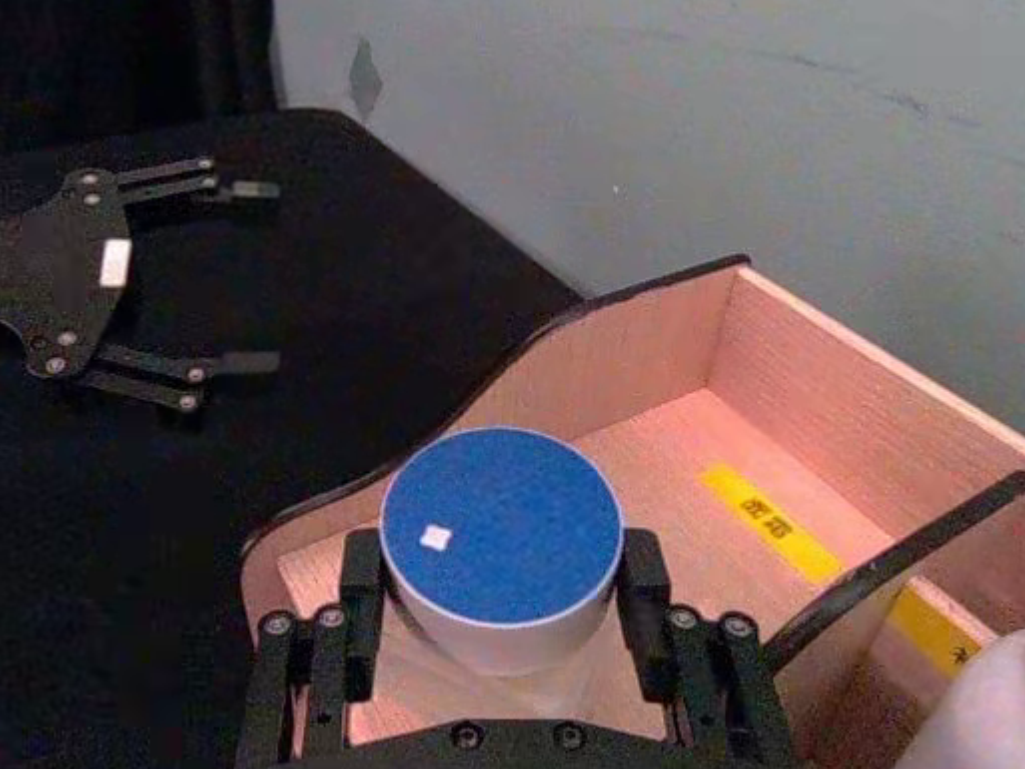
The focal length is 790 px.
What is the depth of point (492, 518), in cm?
15.2
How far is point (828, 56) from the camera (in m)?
0.322
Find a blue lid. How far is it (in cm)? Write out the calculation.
Position in the image: (498, 516)
Endpoints: (380, 525), (620, 525)
Size in pixels = 620 - 380 = 240 px
Actual size ≈ 4.6 cm
Distance from the camera = focal length * actual size / size in pixels = 790 * 4.6 / 240 = 15.1 cm
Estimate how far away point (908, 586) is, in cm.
18.0
